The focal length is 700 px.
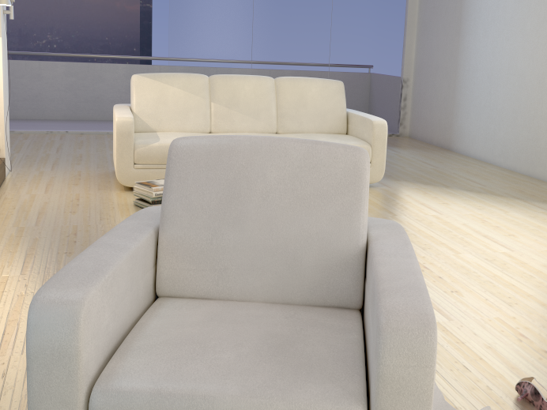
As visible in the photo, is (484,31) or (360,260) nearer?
(360,260)

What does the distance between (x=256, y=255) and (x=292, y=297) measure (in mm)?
163

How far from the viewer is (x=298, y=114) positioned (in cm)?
606

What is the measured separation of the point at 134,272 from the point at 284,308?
44 cm

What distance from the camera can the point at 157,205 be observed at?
15.5ft

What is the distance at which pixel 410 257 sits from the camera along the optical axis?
6.36ft

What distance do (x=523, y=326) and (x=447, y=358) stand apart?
0.53 metres

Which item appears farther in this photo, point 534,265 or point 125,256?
point 534,265

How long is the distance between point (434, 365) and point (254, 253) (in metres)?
0.72

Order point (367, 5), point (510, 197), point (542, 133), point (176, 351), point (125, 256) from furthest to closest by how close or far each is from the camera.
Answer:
1. point (367, 5)
2. point (542, 133)
3. point (510, 197)
4. point (125, 256)
5. point (176, 351)

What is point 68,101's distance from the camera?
9.12 m

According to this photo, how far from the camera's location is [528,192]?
5836 mm

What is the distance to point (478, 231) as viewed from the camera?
4.53 meters

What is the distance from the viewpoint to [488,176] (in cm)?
650

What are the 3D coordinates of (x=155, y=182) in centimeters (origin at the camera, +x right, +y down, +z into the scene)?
(-81, -15, 486)

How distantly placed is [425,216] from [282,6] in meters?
4.44

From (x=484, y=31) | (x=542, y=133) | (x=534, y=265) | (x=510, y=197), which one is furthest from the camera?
(x=484, y=31)

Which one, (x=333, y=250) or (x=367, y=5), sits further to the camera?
(x=367, y=5)

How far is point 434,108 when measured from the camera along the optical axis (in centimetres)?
843

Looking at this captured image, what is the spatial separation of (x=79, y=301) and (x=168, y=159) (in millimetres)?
676

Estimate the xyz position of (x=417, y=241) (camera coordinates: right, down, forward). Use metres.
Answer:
(0.88, 0.22, 4.24)

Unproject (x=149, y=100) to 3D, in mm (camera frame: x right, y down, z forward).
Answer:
(-1017, -855, 5755)

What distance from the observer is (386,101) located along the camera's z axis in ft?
29.6
